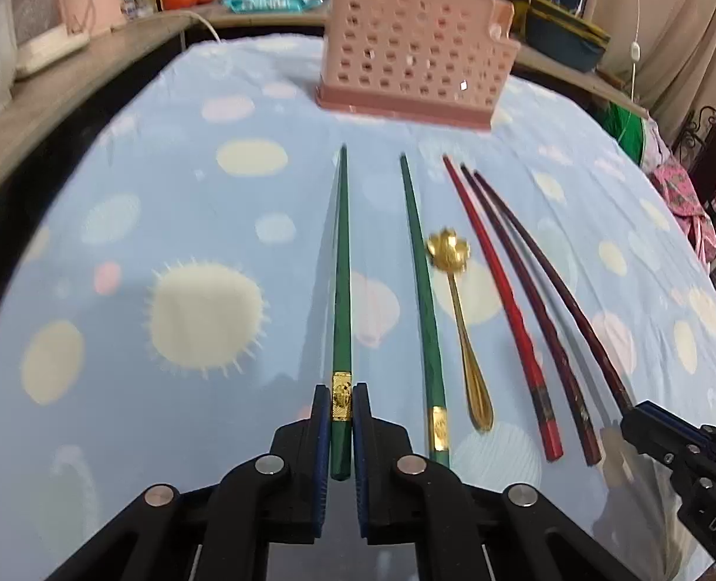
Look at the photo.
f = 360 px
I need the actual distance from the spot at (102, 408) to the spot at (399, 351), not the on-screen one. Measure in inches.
The distance is about 5.8 in.
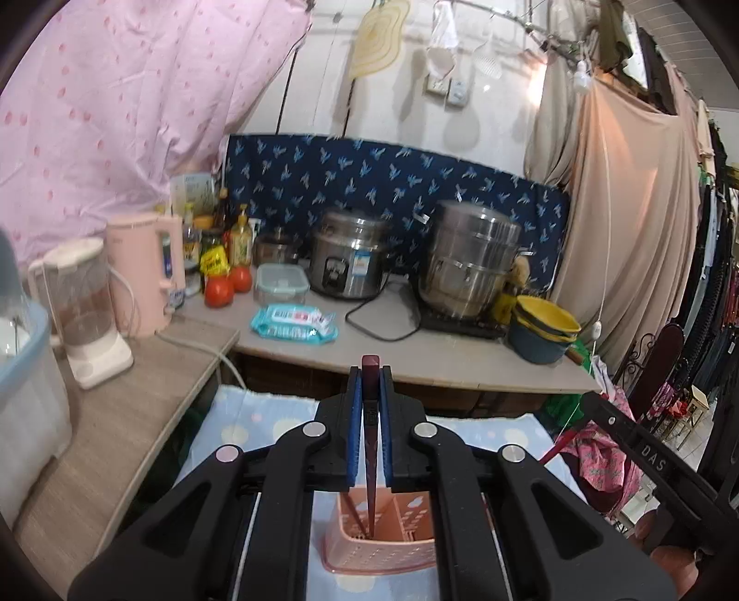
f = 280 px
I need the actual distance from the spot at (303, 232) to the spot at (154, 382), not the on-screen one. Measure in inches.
The distance is about 33.6 in.
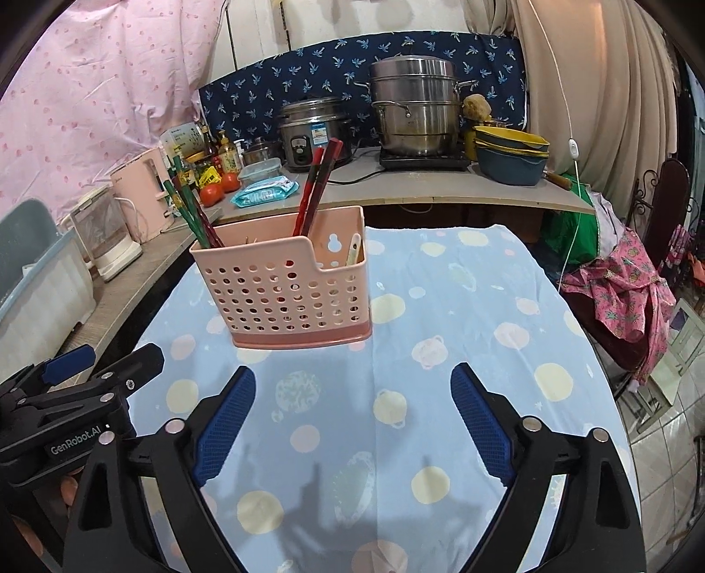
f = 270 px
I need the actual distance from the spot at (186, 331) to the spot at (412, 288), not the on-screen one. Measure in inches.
The distance is about 13.9 in.
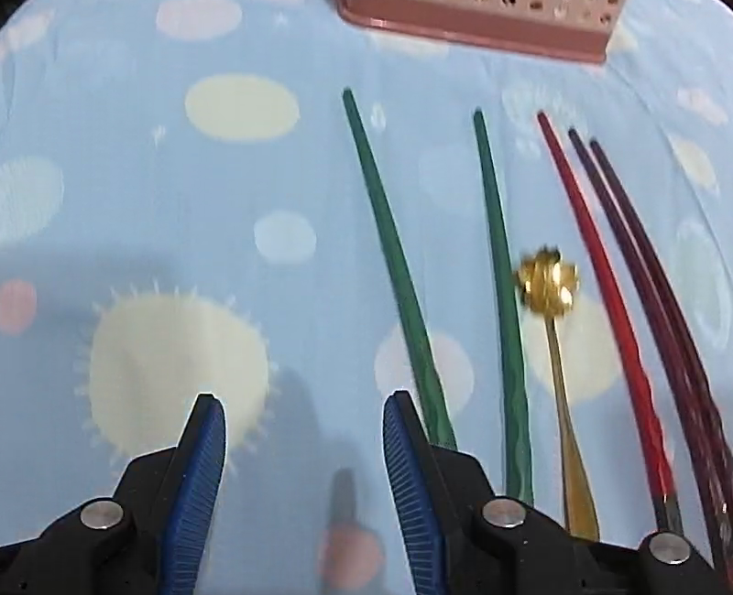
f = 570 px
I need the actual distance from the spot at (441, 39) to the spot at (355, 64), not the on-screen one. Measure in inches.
The distance is about 2.5 in.
